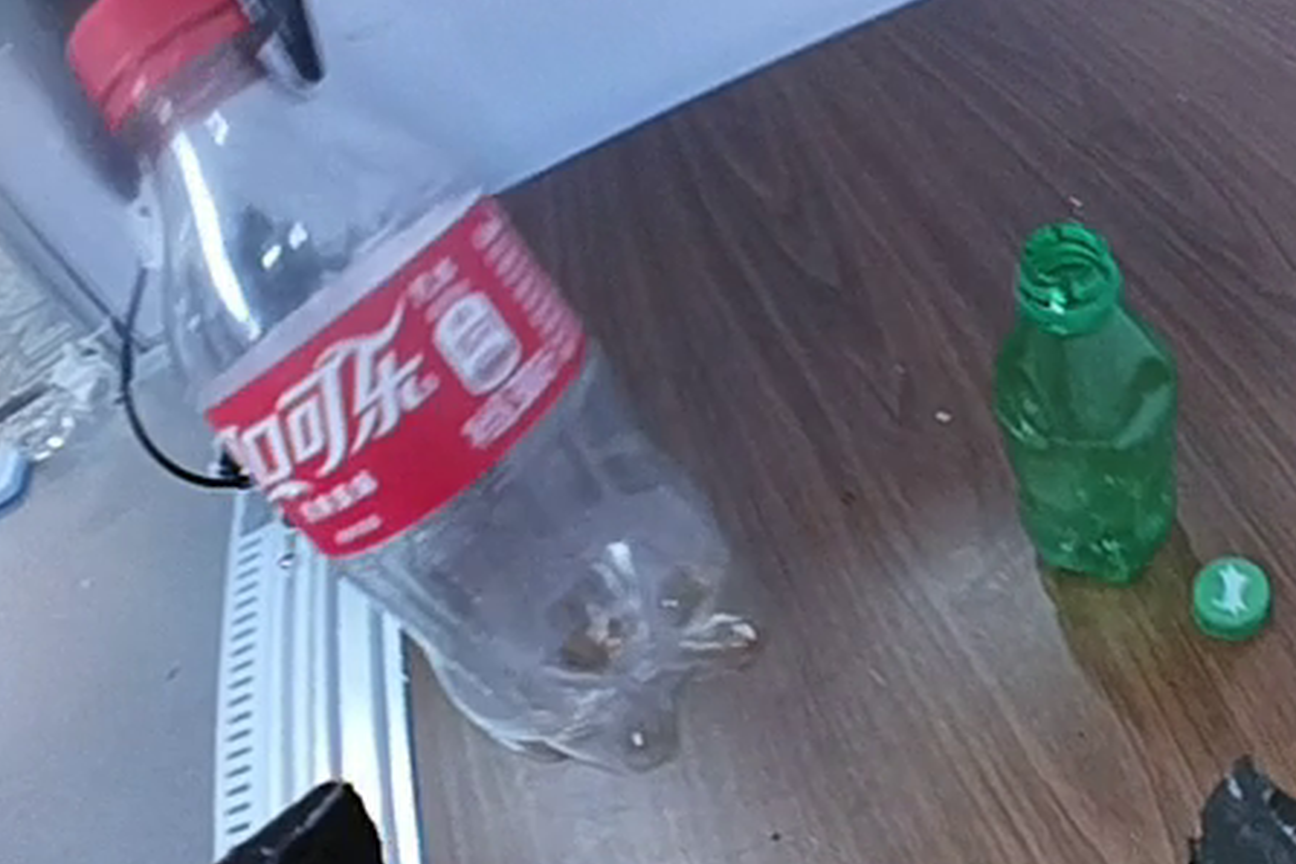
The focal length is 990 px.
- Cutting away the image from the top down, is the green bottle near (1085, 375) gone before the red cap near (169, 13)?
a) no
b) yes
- a)
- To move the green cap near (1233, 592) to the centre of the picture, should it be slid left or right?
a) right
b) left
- b)
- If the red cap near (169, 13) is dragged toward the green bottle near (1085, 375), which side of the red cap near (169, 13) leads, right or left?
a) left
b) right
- b)
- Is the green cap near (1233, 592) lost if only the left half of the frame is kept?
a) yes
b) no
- a)
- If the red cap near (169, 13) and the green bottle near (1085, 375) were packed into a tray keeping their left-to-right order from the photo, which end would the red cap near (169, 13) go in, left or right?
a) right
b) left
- b)
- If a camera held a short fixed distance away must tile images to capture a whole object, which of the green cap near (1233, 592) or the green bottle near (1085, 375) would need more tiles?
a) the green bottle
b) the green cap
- a)
